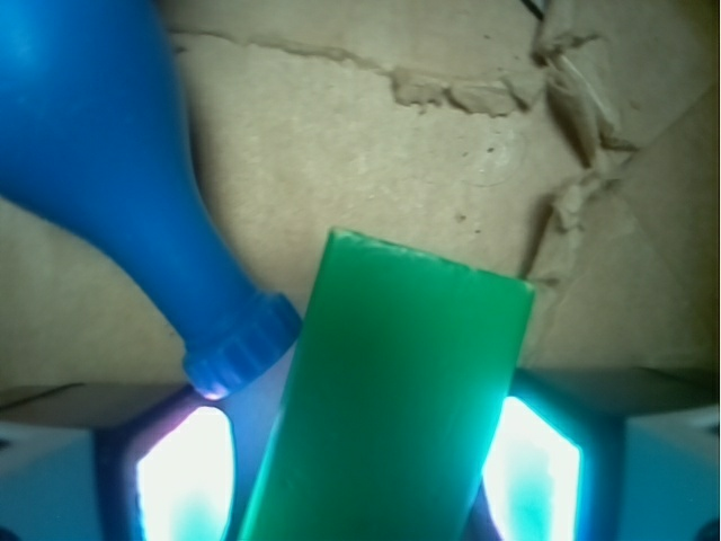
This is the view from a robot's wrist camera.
**Question:** What depth does the camera see pixel <624, 250> at, in mm?
**Answer:** 61 millimeters.

**Question:** Please give distance of pixel <335, 99> from pixel <648, 26>. Use mm.
**Answer:** 61 millimeters.

**Question:** Report the depth value at pixel <648, 26>. Use mm.
**Answer:** 60 millimeters.

**Question:** the depth at pixel <662, 244>, in mm?
**Answer:** 62 millimeters.

**Question:** Need depth of pixel <504, 169> from the camera. Use mm.
**Answer:** 62 millimeters.

**Question:** From where this photo was taken, how far away is pixel <471, 250>, in mm?
**Answer:** 62 millimeters.

**Question:** Please determine how far apart pixel <471, 250> and pixel <504, 169> are. Use mm.
**Answer:** 15 millimeters.

